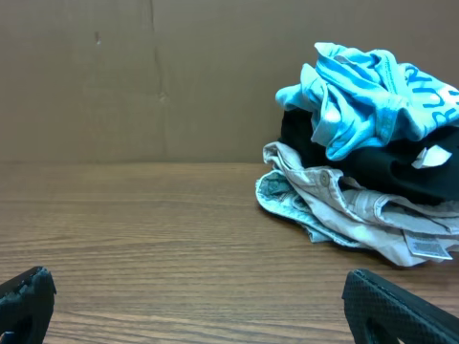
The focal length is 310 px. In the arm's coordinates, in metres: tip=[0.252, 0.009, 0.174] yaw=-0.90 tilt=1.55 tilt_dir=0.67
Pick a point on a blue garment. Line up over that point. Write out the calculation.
Blue garment: at (378, 103)
Where the gripper would land: below the image
Gap right in the image ≈ 0.181 m
Gap up in the image ≈ 0.243 m
Image right, in the arm's axes = (cos(yaw), sin(yaw)) = (cos(-0.90), sin(-0.90)) = (0.622, -0.783)
Image up, in the arm's axes = (-sin(yaw), cos(yaw)) = (0.783, 0.622)
Move = gap right × image right + gap up × image up = 0.181 × (0.622, -0.783) + 0.243 × (0.783, 0.622) = (0.303, 0.009) m
New position = tip + move = (0.252, 0.009) + (0.303, 0.009) = (0.555, 0.018) m
Distance to move = √(0.303² + 0.009²) = 0.303 m
Lined up before moving (within 0.02 m)? 0.303 ≥ 0.02, so no
